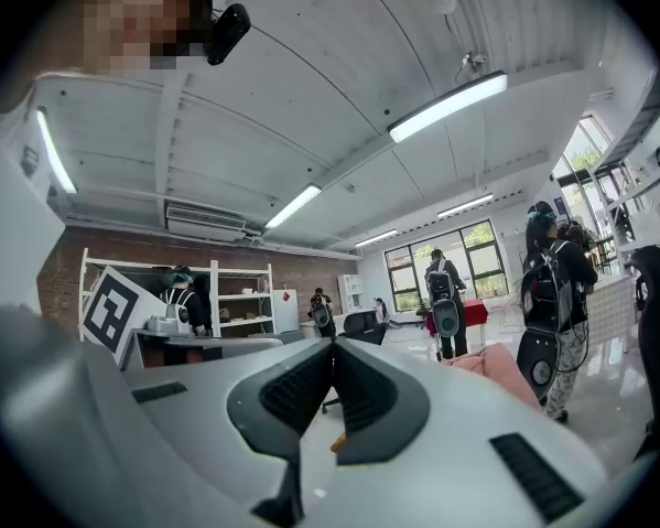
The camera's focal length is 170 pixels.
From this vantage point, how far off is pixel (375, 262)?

222.7 inches.

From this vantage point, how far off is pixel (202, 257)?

110.4 inches.

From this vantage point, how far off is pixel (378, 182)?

97.0 inches.

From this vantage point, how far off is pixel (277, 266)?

156.6 inches.

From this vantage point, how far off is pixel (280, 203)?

108.4 inches.

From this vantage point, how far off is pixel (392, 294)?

211.7 inches.

